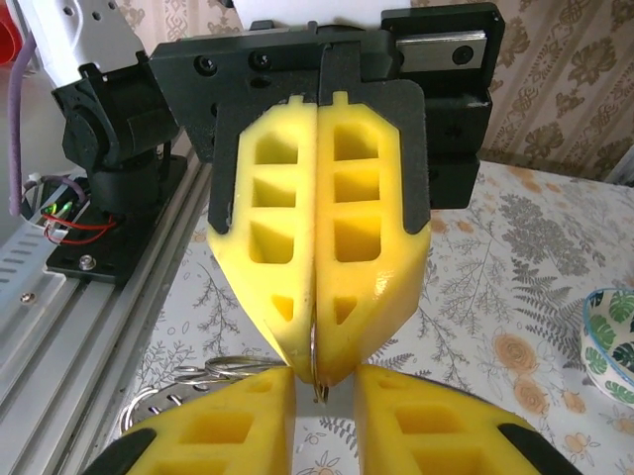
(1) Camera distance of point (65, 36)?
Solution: 10.6 inches
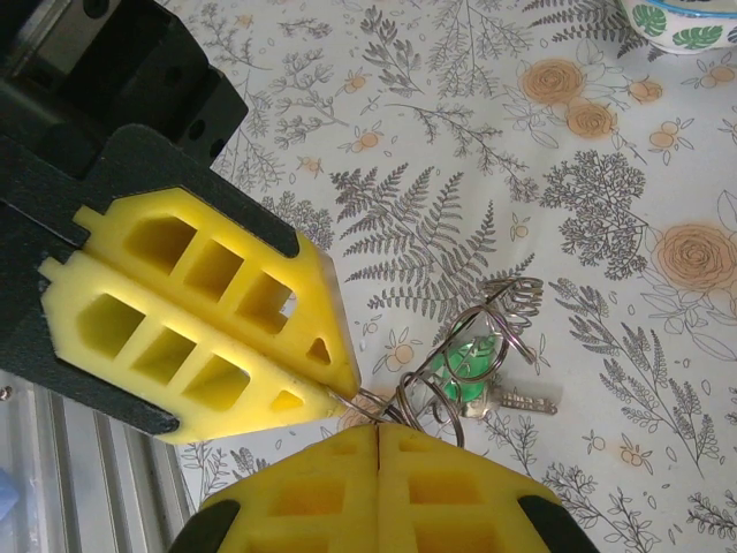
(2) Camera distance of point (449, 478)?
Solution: 2.8 inches
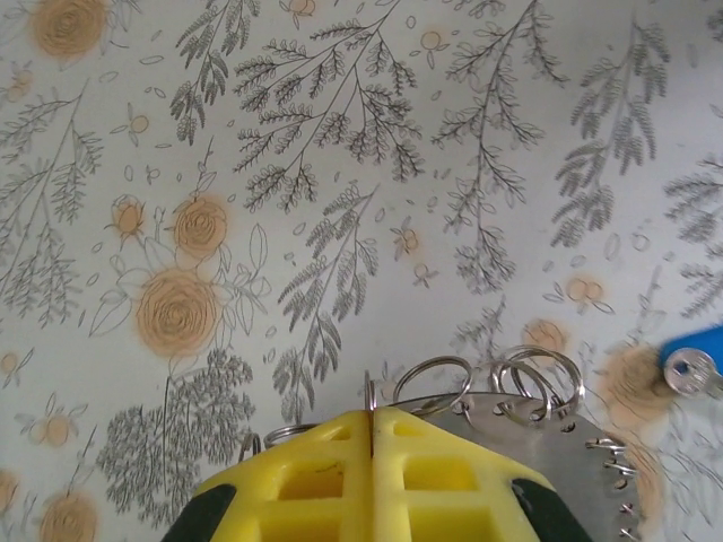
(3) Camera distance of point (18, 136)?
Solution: 9.0 inches
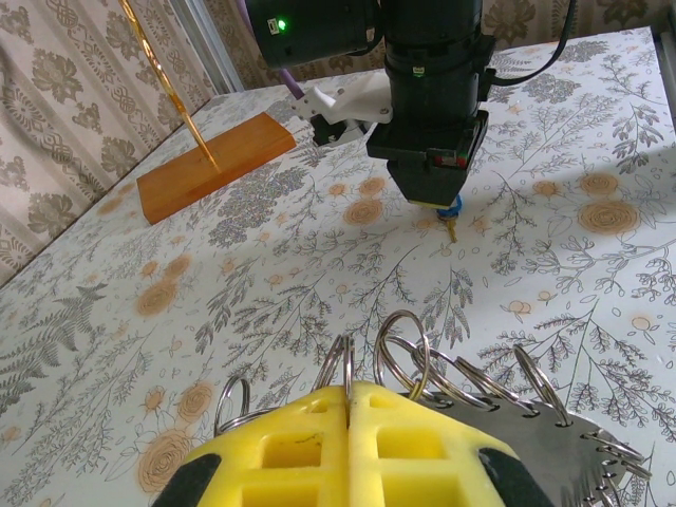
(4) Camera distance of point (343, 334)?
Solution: 12.0 inches
